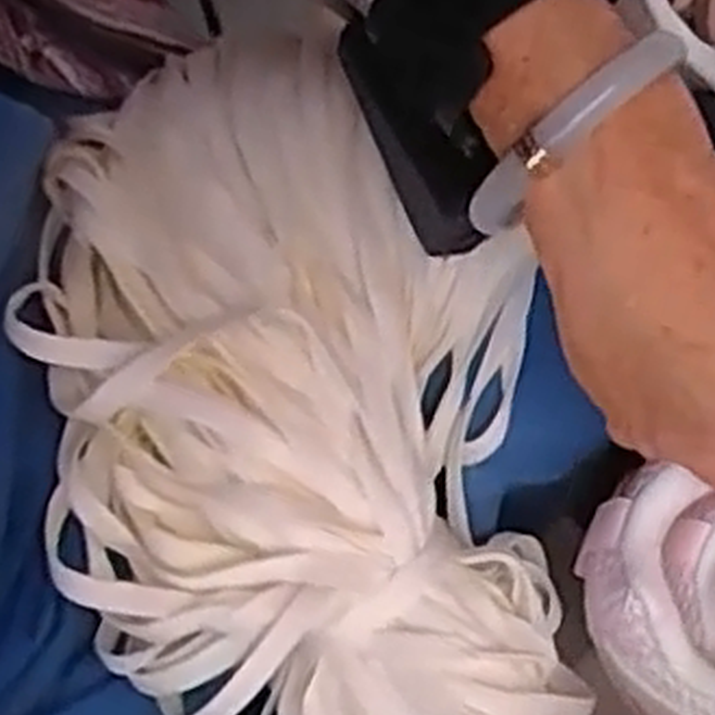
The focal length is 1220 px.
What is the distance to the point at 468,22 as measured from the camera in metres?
0.283

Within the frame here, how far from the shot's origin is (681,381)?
0.291 metres

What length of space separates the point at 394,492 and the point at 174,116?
0.147m

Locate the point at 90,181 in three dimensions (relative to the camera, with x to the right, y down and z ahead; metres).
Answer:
(-0.079, -0.052, 0.370)

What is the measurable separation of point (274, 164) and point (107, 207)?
53 millimetres

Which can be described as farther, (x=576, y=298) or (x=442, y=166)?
(x=442, y=166)

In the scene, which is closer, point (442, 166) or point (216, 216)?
point (442, 166)

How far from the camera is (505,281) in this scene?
1.202 feet

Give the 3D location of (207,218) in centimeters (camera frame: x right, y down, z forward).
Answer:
(-4.5, -4.2, 37.2)

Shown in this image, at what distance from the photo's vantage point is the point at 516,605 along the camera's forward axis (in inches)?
13.94

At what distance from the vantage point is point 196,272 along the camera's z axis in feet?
1.170

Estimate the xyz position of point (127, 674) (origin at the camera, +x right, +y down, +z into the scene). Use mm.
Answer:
(-64, 89, 351)

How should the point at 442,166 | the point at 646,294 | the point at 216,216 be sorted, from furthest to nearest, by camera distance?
the point at 216,216, the point at 442,166, the point at 646,294

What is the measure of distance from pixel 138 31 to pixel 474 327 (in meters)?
0.156

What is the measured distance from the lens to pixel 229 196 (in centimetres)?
37.8

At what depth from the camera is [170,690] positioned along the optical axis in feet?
1.140

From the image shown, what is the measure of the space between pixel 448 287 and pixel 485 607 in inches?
3.71

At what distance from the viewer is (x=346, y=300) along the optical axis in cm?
36.0

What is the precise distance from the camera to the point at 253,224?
37.2 cm

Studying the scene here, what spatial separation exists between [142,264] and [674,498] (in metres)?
0.165

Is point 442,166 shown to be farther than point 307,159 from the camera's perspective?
No

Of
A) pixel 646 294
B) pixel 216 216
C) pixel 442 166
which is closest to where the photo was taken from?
pixel 646 294

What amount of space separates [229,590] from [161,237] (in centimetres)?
10.5
